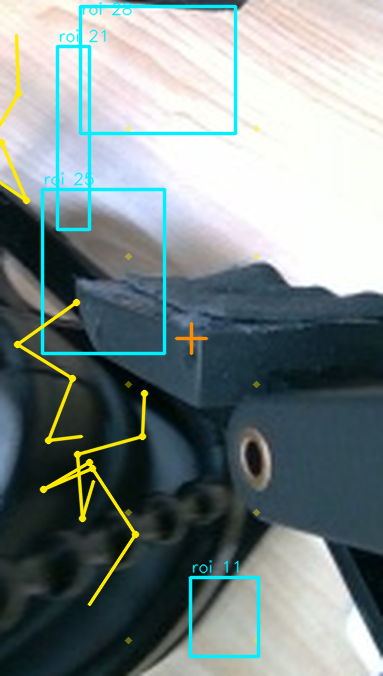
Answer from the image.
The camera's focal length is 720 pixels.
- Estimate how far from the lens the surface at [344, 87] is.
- 36.5 cm
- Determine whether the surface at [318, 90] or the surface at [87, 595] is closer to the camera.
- the surface at [87, 595]
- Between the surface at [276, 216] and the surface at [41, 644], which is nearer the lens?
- the surface at [41, 644]
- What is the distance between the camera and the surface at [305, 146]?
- 37.4 cm
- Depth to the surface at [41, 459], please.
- 22.2 cm
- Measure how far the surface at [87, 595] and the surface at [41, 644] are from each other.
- 2.1 cm
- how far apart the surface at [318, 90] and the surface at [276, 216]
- 7.1 cm
